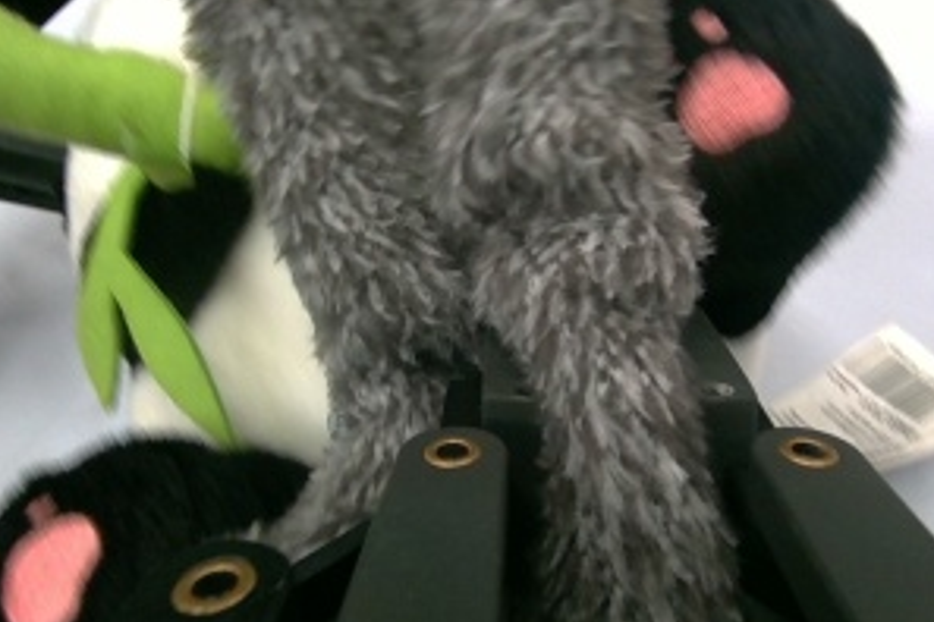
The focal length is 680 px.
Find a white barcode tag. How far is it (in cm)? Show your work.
Position in the image: (888, 397)
Opposite edges: (845, 355), (919, 457)
Size in pixels = sqrt((919 - 845)^2 + (457 - 355)^2) = 126 px
True size ≈ 3.0 cm
Distance = focal length * true size / size in pixels = 680 * 3.0 / 126 = 16.2 cm
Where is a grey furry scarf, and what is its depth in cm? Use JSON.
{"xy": [435, 61], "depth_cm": 9.3}
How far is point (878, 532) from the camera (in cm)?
6.1
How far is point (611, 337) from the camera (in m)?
0.079
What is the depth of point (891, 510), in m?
0.064
